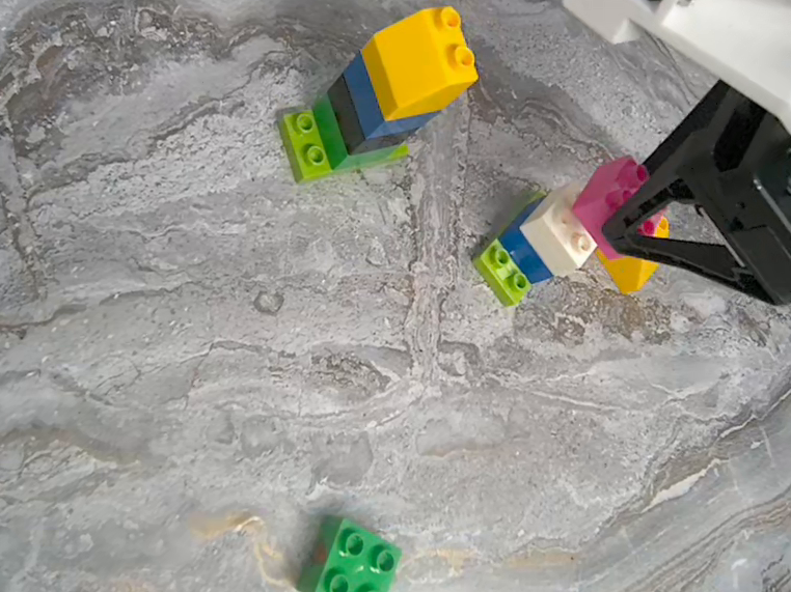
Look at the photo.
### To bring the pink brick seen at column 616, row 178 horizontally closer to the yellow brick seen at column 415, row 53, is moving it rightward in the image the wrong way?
yes

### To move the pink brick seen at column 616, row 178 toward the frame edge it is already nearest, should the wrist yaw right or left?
left

